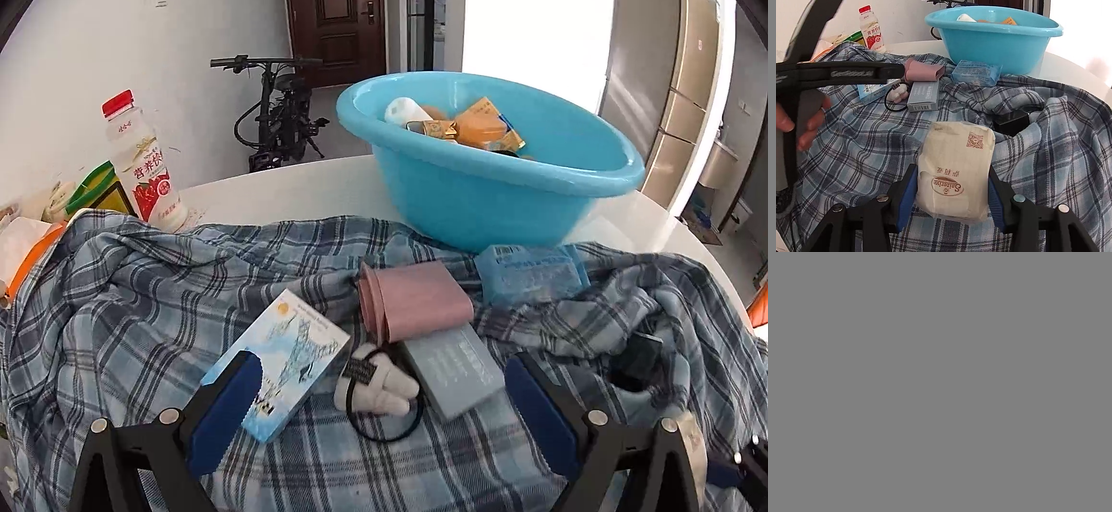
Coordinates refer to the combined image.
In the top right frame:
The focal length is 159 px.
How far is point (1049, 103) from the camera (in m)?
0.167
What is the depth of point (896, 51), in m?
0.479
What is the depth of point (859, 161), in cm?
19.2
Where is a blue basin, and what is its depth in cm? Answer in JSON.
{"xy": [991, 39], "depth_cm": 21.4}
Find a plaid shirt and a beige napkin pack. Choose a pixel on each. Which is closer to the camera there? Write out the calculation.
Plaid shirt: pixel (1053, 160), depth ≈ 14.4 cm
Beige napkin pack: pixel (957, 160), depth ≈ 11.3 cm
Comparison: 11.3 < 14.4
Answer: beige napkin pack
